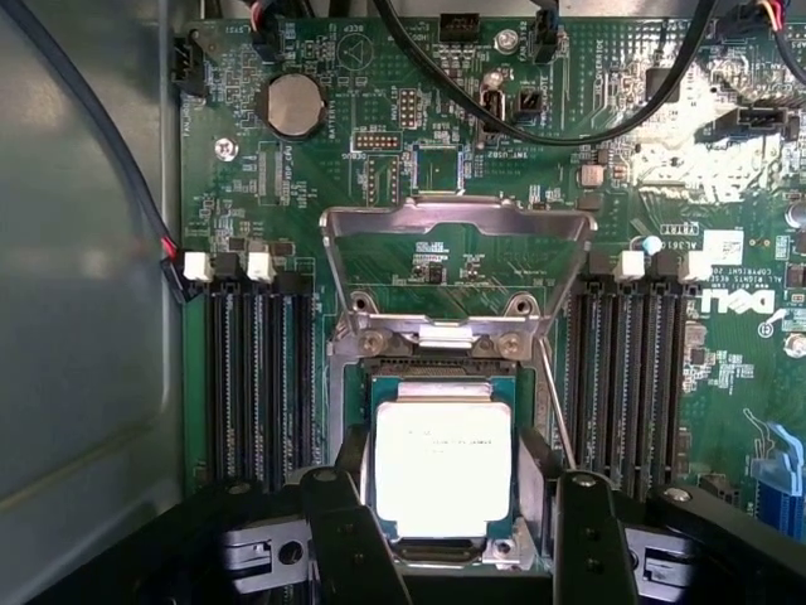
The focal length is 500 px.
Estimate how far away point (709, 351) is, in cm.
16.9
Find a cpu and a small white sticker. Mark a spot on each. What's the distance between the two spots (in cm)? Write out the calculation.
Cpu: at (443, 470), depth ≈ 14.6 cm
Small white sticker: at (720, 246), depth ≈ 16.6 cm
Gap in the image plane ≈ 11.8 cm
Depth gap = 16.6 - 14.6 = 2.0 cm
Straight-line distance = √(gap in the image plane² + depth gap²) = √(11.8² + 2.0²) = 12.0 cm
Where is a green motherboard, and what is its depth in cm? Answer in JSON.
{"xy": [241, 189], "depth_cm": 17.2}
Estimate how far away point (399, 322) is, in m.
0.166
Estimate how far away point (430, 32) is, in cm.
16.6
